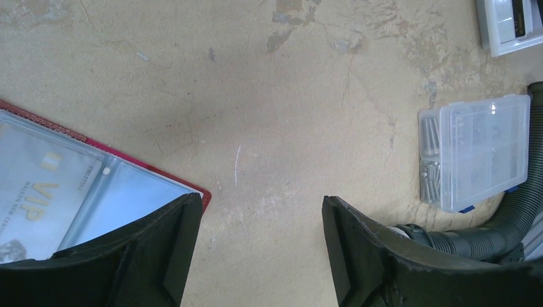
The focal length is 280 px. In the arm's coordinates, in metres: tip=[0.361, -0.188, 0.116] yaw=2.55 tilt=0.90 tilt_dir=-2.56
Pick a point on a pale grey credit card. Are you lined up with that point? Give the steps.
Pale grey credit card: at (48, 172)
Spot straight below the gripper: (214, 179)
Error right in the picture: about -0.113 m
Error up in the picture: about 0.012 m
Picture right, in the arm's axes = (cos(yaw), sin(yaw)) = (cos(2.55), sin(2.55)) = (-0.830, 0.558)
Picture up, in the arm's axes = (-sin(yaw), cos(yaw)) = (-0.558, -0.830)
Move = error right * picture right + error up * picture up = -0.113 * (-0.830, 0.558) + 0.012 * (-0.558, -0.830) = (0.087, -0.073) m
Goal = tip + move = (0.361, -0.188) + (0.087, -0.073) = (0.448, -0.261) m
Distance to move = sqrt(0.087^2 + (-0.073)^2) = 0.114 m
Lined up (within 0.02 m)? 0.114 >= 0.02, so no
